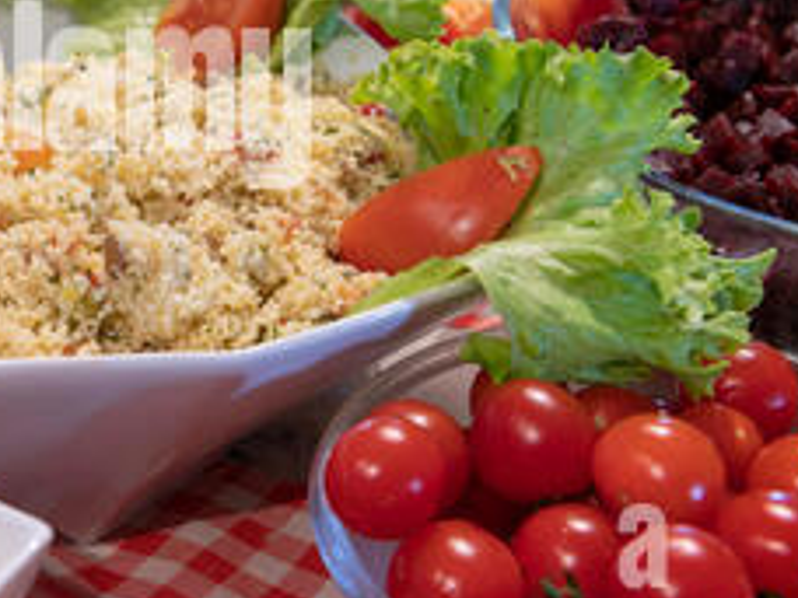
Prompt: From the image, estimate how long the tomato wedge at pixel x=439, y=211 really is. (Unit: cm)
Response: 6.3 cm.

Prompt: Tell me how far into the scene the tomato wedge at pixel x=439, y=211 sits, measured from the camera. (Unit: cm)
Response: 70.2 cm.

